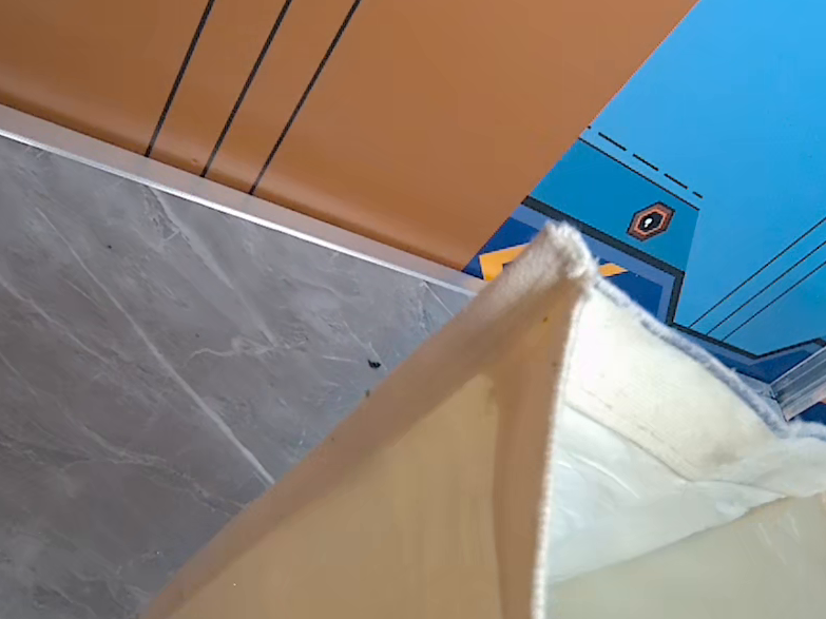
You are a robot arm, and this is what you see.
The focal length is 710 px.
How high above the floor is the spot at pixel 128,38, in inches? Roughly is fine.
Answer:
2
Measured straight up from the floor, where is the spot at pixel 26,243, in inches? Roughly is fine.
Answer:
0
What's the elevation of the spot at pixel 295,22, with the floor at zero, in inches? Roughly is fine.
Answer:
4
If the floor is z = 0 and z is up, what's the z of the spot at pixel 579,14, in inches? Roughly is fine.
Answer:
8
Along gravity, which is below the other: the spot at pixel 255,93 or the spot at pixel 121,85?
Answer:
spot at pixel 121,85
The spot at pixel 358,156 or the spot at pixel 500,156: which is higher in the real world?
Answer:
spot at pixel 500,156
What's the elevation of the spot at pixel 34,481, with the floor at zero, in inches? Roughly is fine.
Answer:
0
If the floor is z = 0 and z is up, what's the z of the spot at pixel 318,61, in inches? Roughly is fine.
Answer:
4
